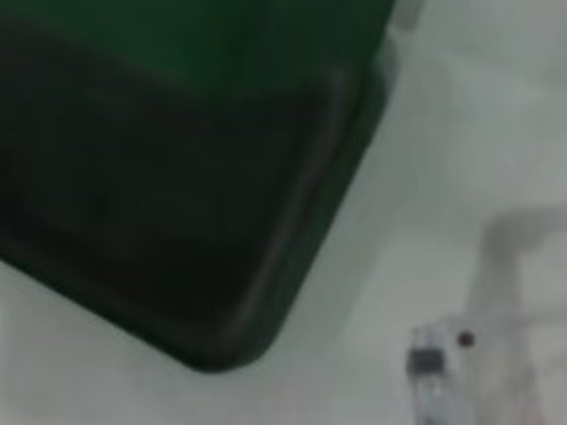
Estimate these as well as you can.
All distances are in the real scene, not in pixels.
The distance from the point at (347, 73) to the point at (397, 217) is 2.9 cm.
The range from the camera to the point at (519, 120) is 22.4 cm.
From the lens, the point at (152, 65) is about 16.2 cm away.
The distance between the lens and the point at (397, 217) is 23.0 cm.
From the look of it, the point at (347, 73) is 22.0 cm from the camera.
